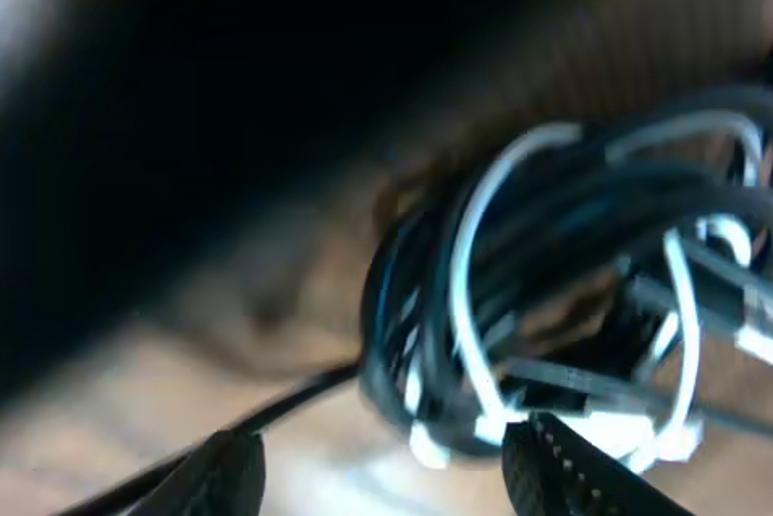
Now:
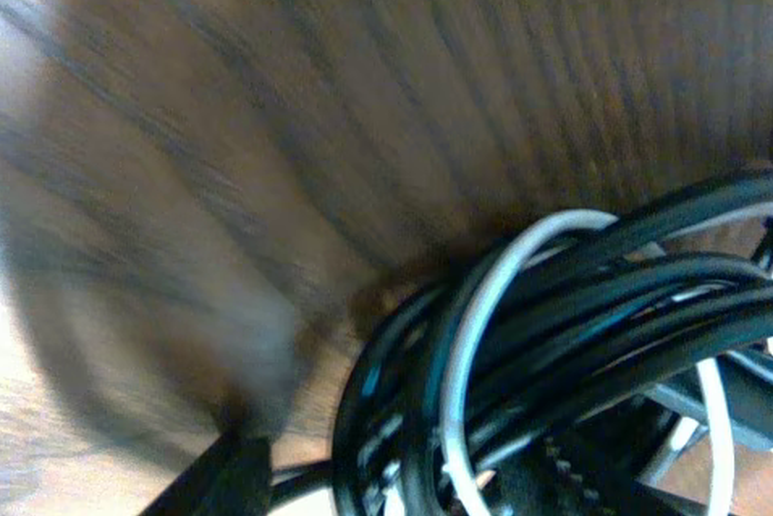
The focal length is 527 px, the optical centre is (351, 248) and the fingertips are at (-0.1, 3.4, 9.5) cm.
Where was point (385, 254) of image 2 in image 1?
[399, 166]
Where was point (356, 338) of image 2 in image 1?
[376, 238]
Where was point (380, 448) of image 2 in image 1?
[401, 325]
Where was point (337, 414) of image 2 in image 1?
[360, 311]
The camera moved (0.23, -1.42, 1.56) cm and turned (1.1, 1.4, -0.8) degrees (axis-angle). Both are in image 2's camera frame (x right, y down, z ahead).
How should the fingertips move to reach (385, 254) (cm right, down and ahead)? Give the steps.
In image 1: (399, 166)
Lens distortion: small
With the camera's turn undone = (399, 166) rotated by (-1.1, -1.4, 0.8) degrees = (387, 177)
Parallax in y = 177 - 254 = -77 px
Pixels from centre = 177 - 248 = -71 px
Depth = (focal length · move down - pixels from centre · move ahead) / parallax = (527 · (-1.42) - (-71) · 1.56) / (-77) = (-748.34 - (-110.76)) / (-77) = -637.58 / (-77) = 8.3 cm
Right of the camera = (x - centre x) · depth / focal length = (385 - 351) · 8.3 / 527 = 0.5 cm
Down from the camera = (y - centre y) · depth / focal length = (254 - 248) · 8.3 / 527 = 0.1 cm
From the fingertips = (right, down, depth) - fingertips = (0.5, 0.1, 8.3) - (-0.1, 3.4, 9.5) = (0.6, -3.3, -1.2) cm
Would closing now pinch that exact spot? no
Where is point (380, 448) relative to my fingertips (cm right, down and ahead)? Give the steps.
In image 1: (401, 325)
Lens distortion: small
With the camera's turn undone = (401, 325) rotated by (-1.1, -1.4, 0.8) degrees = (387, 336)
Parallax in y = 336 - 448 = -112 px
Pixels from centre = 336 - 248 = 88 px
Depth = (focal length · move down - pixels from centre · move ahead) / parallax = (527 · (-1.42) - 88 · 1.56) / (-112) = (-748.34 - 137.28) / (-112) = -885.62 / (-112) = 7.9 cm
Right of the camera = (x - centre x) · depth / focal length = (380 - 351) · 7.9 / 527 = 0.4 cm
Down from the camera = (y - centre y) · depth / focal length = (448 - 248) · 7.9 / 527 = 3.0 cm
From the fingertips = (right, down, depth) - fingertips = (0.4, 3.0, 7.9) - (-0.1, 3.4, 9.5) = (0.5, -0.4, -1.6) cm
Would closing now pinch that exact spot? maybe
